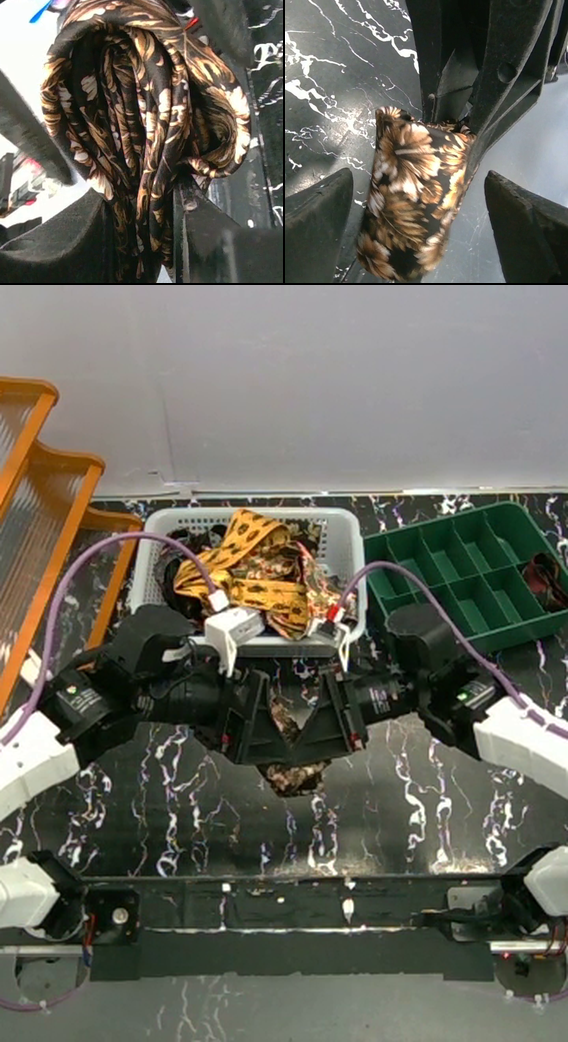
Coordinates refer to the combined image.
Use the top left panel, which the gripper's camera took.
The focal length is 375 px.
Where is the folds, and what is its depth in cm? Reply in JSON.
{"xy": [146, 111], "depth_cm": 10.6}
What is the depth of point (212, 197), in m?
0.387
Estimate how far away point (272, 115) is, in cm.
34.5
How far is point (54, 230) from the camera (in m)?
0.083
